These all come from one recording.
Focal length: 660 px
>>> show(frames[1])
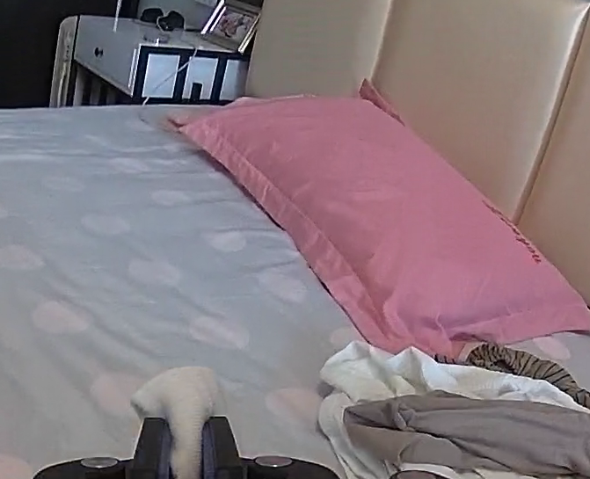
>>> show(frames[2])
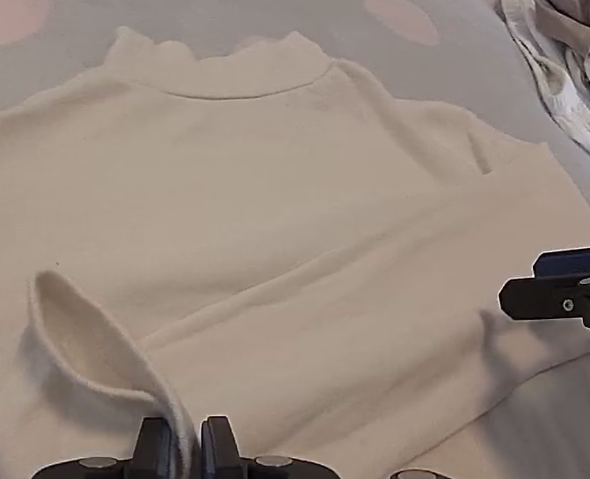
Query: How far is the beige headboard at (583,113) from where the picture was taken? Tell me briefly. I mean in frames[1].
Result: It's about 3.8 feet away.
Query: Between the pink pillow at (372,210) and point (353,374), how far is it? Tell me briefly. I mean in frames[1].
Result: Around 1.3 feet.
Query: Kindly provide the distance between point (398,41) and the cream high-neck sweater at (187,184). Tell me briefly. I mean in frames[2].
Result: That's roughly 0.8 feet.
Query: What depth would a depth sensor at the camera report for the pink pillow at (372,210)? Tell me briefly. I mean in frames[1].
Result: The depth is 3.4 feet.
